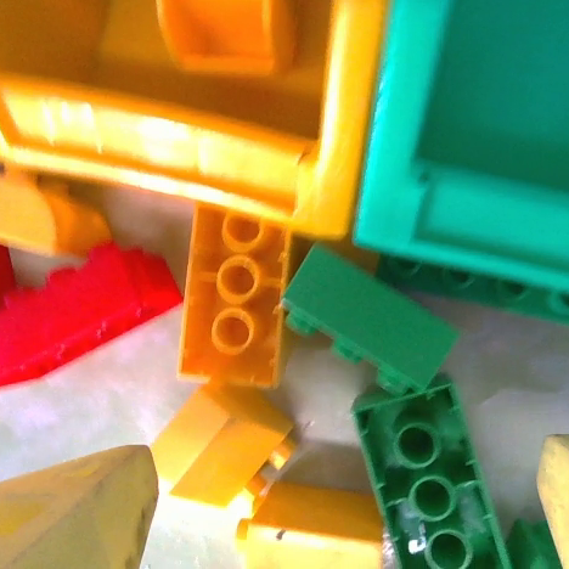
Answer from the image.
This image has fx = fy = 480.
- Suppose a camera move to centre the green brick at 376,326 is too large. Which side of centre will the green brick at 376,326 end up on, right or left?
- Left.
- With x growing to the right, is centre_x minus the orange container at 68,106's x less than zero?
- No.
